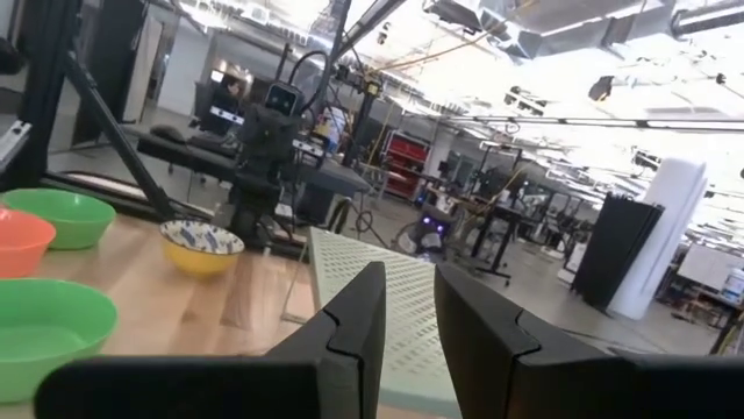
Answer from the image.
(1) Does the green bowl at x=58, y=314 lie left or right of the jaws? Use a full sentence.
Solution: To grasp the green bowl at x=58, y=314, the jaws have to slide left.
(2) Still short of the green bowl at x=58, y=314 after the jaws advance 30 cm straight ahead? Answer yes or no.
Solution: no
